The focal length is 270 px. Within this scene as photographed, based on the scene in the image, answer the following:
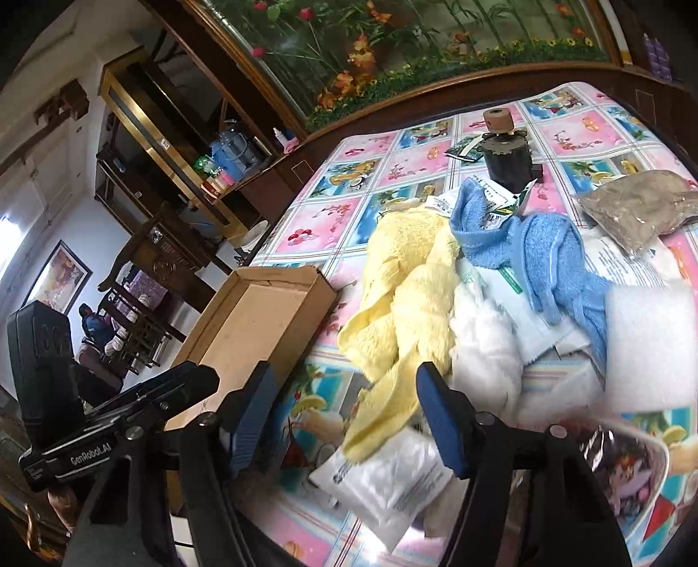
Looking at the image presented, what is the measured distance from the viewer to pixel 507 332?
0.434 ft

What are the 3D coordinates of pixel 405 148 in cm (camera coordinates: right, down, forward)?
(11.4, -28.7, 46.0)

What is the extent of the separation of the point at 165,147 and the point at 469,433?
92.00 inches

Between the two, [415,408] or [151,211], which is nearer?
[415,408]

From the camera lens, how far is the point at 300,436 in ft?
0.677

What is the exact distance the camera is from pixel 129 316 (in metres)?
2.153

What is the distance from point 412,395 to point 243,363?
8.52 inches

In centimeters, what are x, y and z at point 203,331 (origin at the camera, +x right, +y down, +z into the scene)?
(-20.4, 5.0, 34.3)

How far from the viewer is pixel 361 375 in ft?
0.708

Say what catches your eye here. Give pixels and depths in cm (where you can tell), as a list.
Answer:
- white plastic bag (384,484): 12.0 cm
- yellow towel (406,288): 18.6 cm
- brown knob (498,121): 20.1 cm
- white fluffy cloth (484,349): 12.8 cm
- blue towel (545,257): 12.1 cm
- white foam block (650,345)

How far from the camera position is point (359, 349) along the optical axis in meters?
0.184

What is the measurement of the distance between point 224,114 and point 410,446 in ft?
6.776

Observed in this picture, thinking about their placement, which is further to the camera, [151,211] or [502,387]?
[151,211]

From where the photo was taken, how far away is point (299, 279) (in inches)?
11.70

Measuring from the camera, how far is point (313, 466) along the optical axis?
0.593ft

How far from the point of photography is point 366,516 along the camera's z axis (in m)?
0.113

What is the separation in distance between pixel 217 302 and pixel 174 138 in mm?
1988

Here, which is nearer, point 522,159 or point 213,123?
point 522,159
